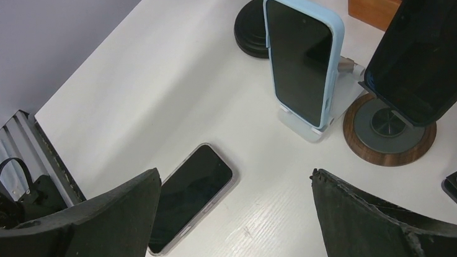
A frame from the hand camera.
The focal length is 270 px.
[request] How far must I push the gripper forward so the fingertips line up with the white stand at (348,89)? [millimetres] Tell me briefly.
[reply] Estimated 182 millimetres.
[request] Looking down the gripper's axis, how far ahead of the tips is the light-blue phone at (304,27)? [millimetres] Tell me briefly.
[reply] 121 millimetres forward.
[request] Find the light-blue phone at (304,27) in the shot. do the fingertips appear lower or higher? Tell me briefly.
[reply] The fingertips are lower in the shot.
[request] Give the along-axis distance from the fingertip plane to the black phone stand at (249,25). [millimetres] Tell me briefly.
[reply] Estimated 322 millimetres.
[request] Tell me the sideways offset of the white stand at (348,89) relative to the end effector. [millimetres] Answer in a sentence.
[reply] My estimate is 139 millimetres to the right.
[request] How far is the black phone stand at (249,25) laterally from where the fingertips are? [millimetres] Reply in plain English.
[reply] 19 millimetres to the right to line up with the black phone stand at (249,25).
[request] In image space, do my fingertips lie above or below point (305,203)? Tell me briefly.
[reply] In the photo, the fingertips are above point (305,203).
